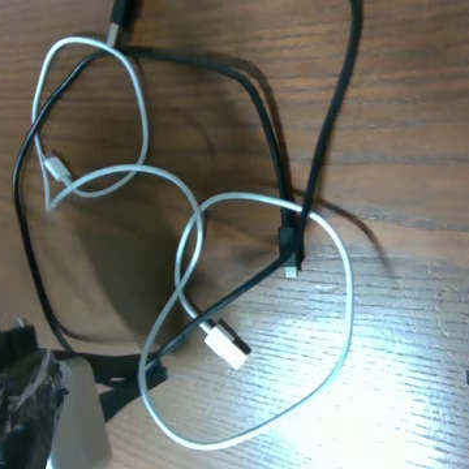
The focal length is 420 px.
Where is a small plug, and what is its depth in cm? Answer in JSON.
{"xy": [223, 340], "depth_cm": 25.0}
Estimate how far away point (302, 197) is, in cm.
22.0
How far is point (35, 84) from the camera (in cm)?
29.2
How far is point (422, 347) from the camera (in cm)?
20.4
